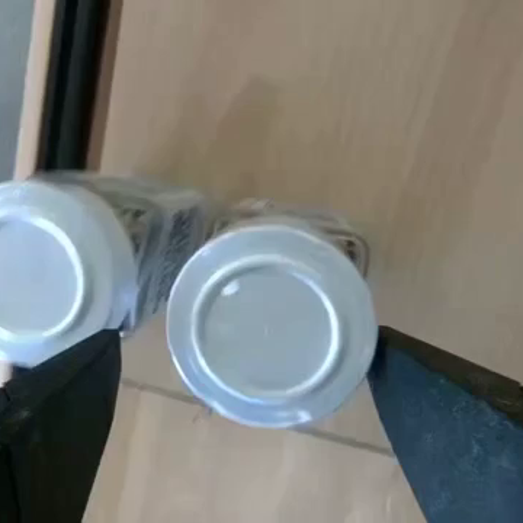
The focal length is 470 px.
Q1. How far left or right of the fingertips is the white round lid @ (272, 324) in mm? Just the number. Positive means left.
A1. -6

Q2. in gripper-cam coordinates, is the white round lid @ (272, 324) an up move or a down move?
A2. up

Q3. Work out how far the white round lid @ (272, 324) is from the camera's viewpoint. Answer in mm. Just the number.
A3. 98

